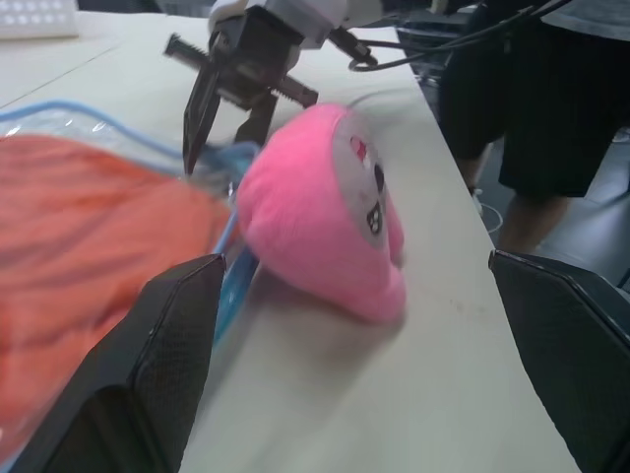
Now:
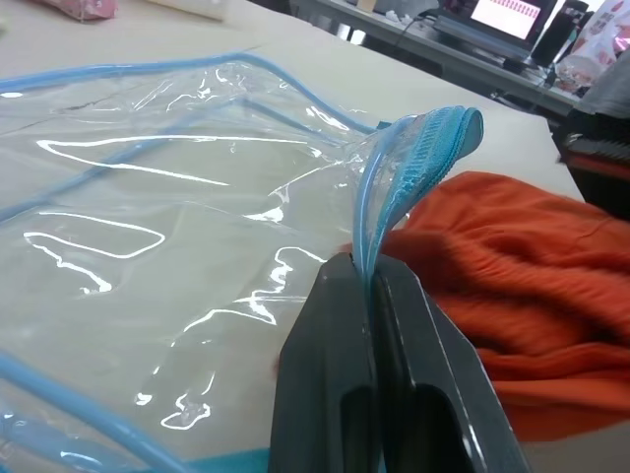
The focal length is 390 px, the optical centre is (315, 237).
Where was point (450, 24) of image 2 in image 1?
out of view
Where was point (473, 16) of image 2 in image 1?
out of view
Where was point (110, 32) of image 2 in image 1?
out of view
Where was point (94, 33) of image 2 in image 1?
out of view
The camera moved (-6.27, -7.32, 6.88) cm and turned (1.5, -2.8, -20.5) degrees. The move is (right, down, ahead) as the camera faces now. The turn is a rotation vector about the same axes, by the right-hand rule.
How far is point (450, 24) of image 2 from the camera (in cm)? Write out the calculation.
Same point in image 1: out of view, so can't triangulate
Estimated depth: about 101.9 cm
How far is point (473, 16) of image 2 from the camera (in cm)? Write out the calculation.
Same point in image 1: out of view, so can't triangulate
Estimated depth: about 101.0 cm
